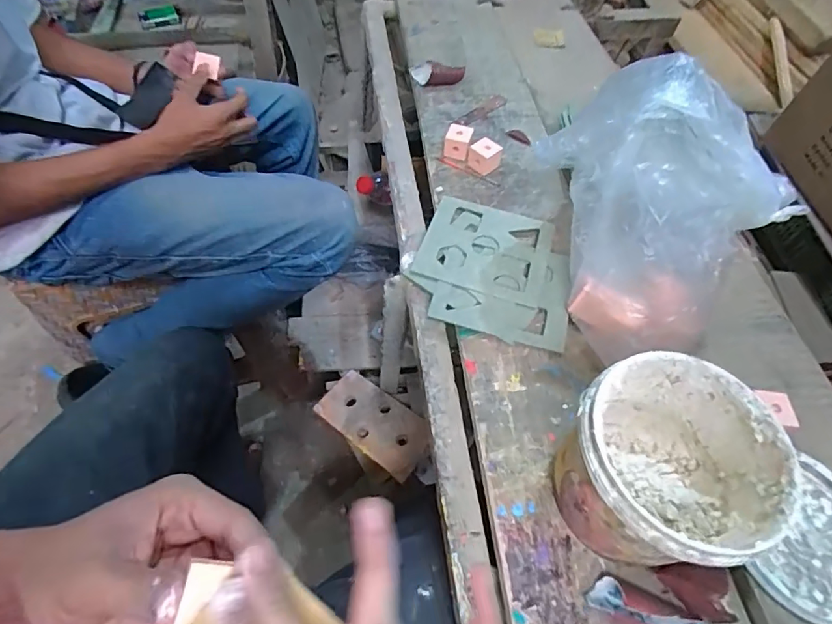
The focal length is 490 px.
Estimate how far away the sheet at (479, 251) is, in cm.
54.0
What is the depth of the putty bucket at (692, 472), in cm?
34.8
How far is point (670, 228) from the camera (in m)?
0.366
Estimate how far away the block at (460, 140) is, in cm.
63.2
